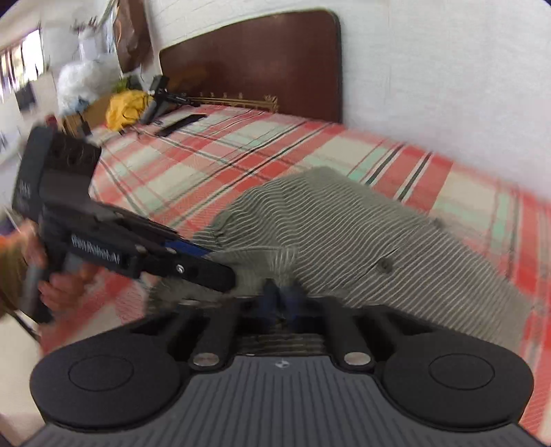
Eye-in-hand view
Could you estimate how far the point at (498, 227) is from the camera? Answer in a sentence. Along the camera's viewing axis, the point at (498, 227) is 22.3 cm out.
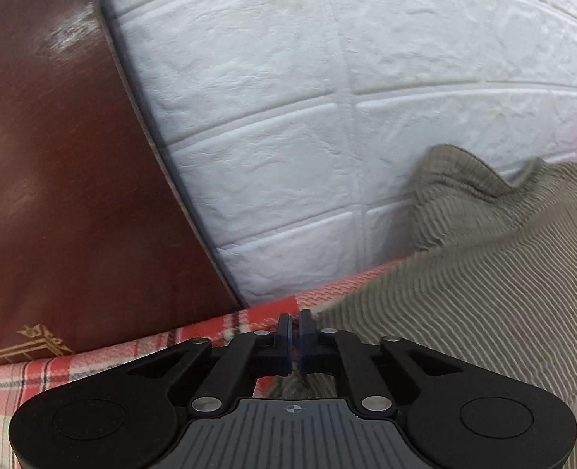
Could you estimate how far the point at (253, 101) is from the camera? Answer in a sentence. Along the camera's viewing axis, the point at (253, 101) is 13.1 cm out.
